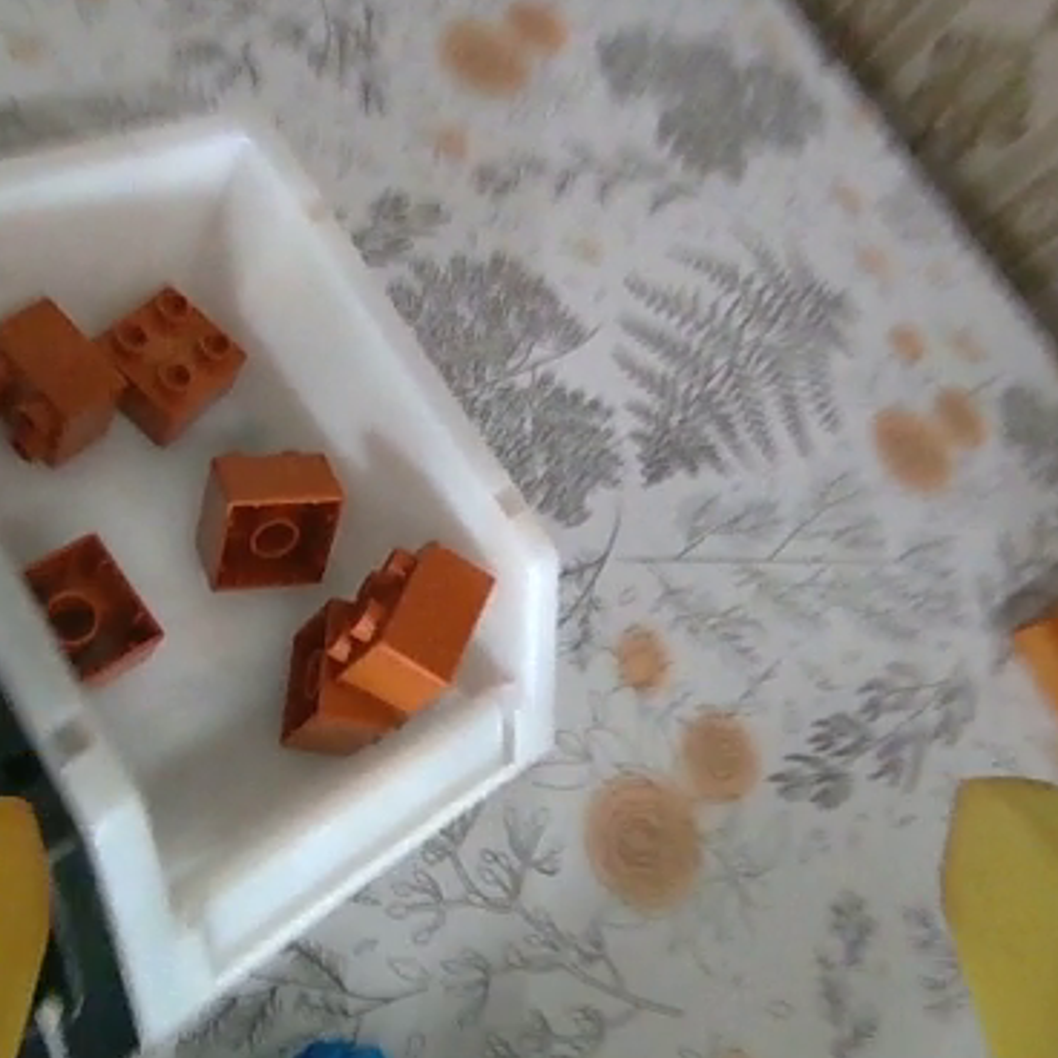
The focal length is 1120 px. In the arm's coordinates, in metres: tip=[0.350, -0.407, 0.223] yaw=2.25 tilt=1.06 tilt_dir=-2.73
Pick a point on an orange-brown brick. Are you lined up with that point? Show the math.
Orange-brown brick: pixel (50, 383)
Going straight down, the gripper lands at: (140, 1003)
Offset right in the picture ~ -0.042 m
Offset up in the picture ~ 0.138 m
Picture right, in the arm's axes = (cos(yaw), sin(yaw)) = (cos(2.25), sin(2.25)) = (-0.628, 0.778)
Picture up, in the arm's axes = (-sin(yaw), cos(yaw)) = (-0.778, -0.628)
Move = offset right * picture right + offset up * picture up = -0.042 * (-0.628, 0.778) + 0.138 * (-0.778, -0.628) = (-0.081, -0.119) m
Target = tip + move = (0.350, -0.407) + (-0.081, -0.119) = (0.269, -0.526) m
Length of the move = sqrt((-0.081)**2 + (-0.119)**2) = 0.144 m
Lined up (within 0.02 m)? 0.144 >= 0.02, so no
